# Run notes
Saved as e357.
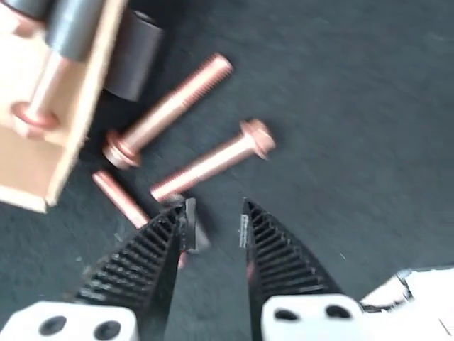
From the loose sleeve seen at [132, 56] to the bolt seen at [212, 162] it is 6.4 centimetres.
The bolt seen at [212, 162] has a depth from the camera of 16.9 centimetres.
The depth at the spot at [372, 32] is 14.6 centimetres.
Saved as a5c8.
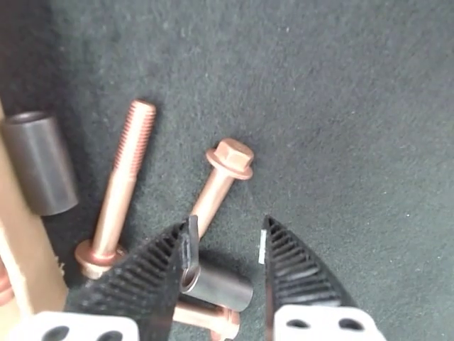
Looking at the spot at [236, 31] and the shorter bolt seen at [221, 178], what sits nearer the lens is the spot at [236, 31].
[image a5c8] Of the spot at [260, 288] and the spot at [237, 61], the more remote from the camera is the spot at [260, 288].
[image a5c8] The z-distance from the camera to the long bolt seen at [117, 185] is 13.2 centimetres.
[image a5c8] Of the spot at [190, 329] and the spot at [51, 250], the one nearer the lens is the spot at [51, 250].
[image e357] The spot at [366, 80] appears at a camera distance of 15.8 centimetres.
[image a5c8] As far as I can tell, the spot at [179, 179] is 14.5 centimetres from the camera.
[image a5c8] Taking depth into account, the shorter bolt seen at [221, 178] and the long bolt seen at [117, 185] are 4.4 centimetres apart.
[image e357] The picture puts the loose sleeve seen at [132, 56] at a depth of 14.0 centimetres.
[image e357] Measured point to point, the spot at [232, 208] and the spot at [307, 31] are 10.2 centimetres apart.
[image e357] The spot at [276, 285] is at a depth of 8.7 centimetres.
